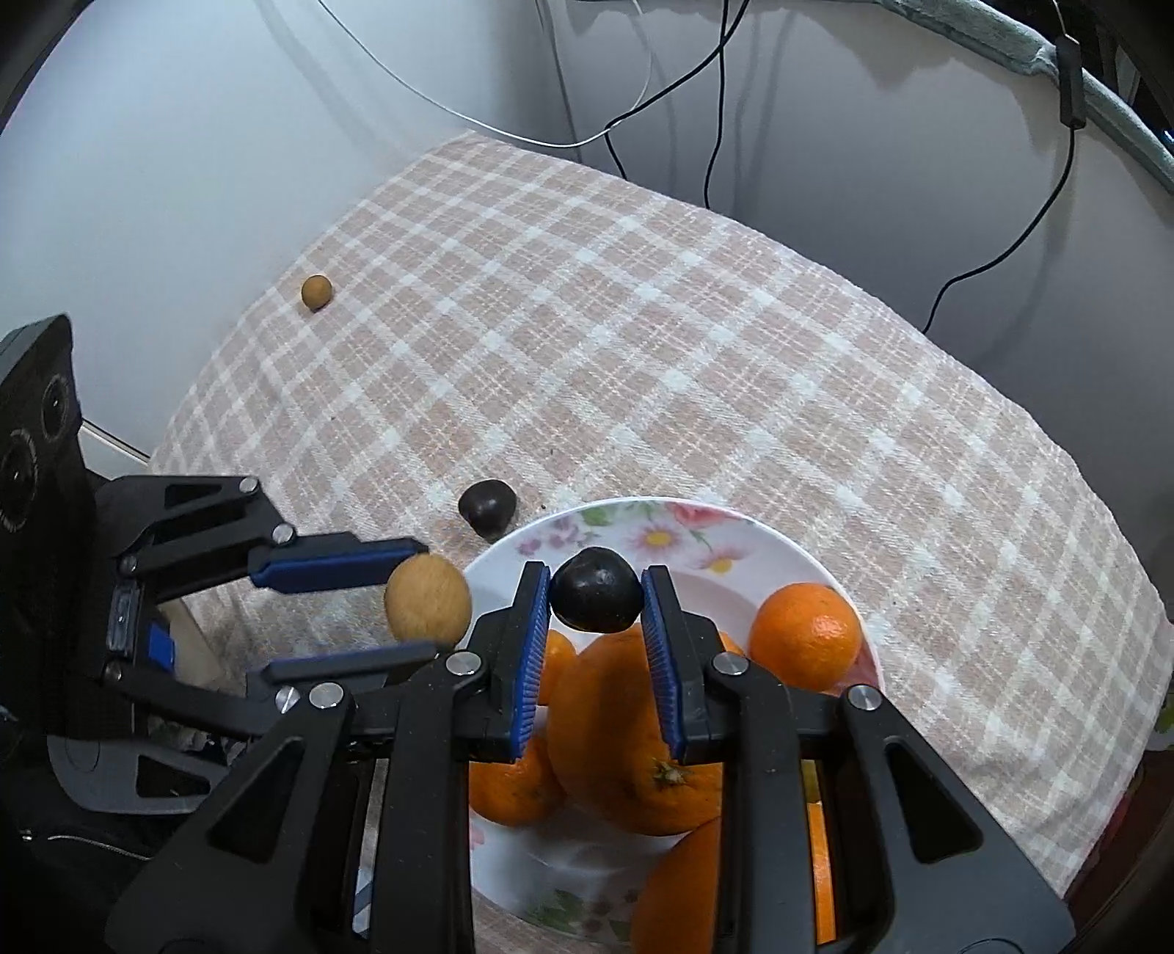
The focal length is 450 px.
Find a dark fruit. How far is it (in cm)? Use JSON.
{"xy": [594, 588], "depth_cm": 10.8}
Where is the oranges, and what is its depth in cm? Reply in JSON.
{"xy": [804, 636], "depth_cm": 11.5}
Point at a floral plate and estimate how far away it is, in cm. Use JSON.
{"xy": [665, 539], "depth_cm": 16.3}
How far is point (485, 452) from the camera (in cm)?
21.8
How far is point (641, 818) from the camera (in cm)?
10.0
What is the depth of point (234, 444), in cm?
25.0
